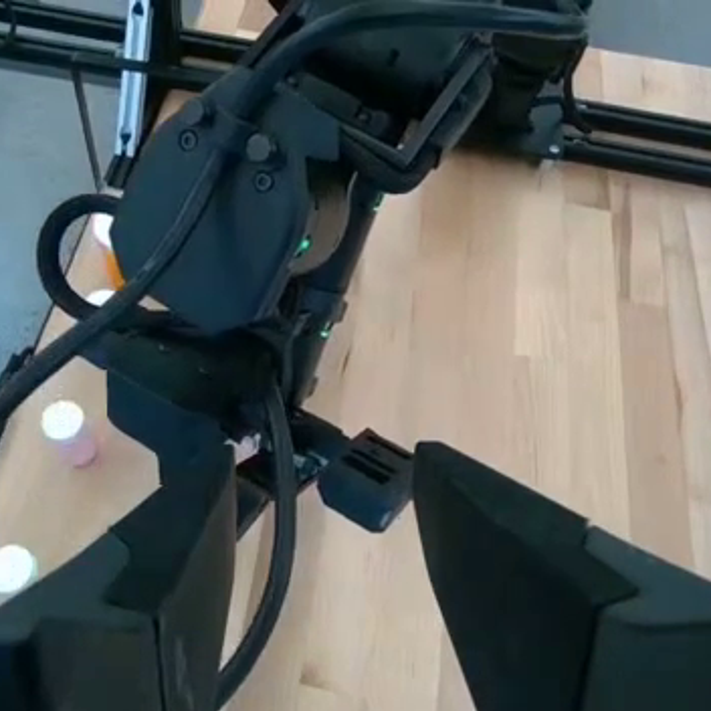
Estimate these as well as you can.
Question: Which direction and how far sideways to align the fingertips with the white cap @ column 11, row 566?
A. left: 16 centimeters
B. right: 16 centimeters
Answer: A

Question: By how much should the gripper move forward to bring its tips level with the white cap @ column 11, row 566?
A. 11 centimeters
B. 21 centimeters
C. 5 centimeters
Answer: B

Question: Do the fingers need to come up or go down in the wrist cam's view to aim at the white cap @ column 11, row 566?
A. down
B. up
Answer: A

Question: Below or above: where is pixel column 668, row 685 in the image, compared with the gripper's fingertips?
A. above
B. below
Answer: B

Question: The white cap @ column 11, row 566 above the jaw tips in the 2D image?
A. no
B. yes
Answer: A

